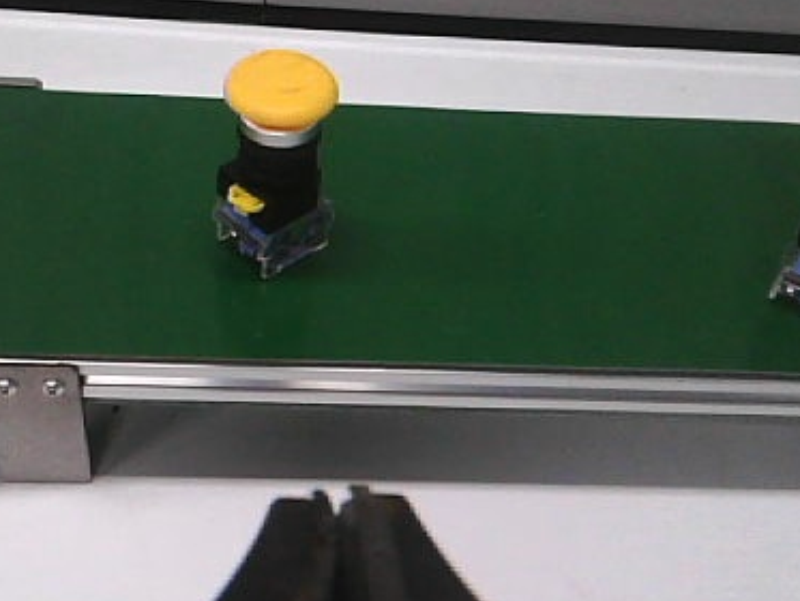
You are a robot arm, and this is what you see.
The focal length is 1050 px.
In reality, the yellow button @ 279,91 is 3.6 centimeters wide.
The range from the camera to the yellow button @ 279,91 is 34.3 centimeters.
